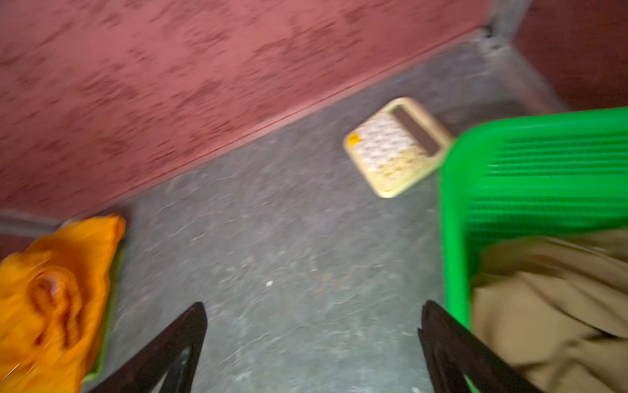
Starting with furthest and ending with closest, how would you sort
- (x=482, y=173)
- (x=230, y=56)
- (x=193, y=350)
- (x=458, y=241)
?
(x=230, y=56), (x=482, y=173), (x=458, y=241), (x=193, y=350)

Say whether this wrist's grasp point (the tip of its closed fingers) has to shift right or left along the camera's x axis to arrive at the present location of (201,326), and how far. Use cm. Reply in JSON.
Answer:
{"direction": "left", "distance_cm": 4.5}

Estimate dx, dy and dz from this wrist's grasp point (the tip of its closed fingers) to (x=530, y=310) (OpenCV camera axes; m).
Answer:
(0.191, 0.046, 0.096)

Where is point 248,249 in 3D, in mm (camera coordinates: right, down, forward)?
(-112, 99, 401)

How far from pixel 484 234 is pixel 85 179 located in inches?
32.43

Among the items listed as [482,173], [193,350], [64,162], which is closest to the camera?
[193,350]

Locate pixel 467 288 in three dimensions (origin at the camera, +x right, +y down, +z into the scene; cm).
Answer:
(14.8, 8.6, 20.7)

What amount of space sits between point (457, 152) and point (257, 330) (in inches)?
14.29

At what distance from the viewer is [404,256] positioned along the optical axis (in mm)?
314

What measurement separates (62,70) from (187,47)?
183mm

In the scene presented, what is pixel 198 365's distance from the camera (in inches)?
14.16

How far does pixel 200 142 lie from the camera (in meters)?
0.510

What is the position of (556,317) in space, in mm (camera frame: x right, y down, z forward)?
(203, 97, 181)

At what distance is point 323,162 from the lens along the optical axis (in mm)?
409

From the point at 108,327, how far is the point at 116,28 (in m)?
0.508

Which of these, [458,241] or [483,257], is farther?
[483,257]

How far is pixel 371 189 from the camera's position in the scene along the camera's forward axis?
0.361 metres

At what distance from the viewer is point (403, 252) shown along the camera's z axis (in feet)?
1.034

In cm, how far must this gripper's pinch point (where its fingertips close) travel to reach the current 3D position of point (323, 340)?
26.5

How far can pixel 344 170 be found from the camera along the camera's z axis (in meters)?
0.389

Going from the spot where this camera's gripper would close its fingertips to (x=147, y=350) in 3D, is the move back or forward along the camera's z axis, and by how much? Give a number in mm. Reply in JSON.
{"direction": "back", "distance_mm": 25}

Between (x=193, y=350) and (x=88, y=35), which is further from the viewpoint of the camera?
(x=88, y=35)

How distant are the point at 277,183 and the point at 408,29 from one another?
34.3 cm

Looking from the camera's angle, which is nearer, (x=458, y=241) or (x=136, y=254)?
(x=458, y=241)

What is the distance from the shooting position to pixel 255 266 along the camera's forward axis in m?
0.386

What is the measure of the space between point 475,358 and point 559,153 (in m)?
0.298

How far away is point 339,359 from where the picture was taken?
0.299m
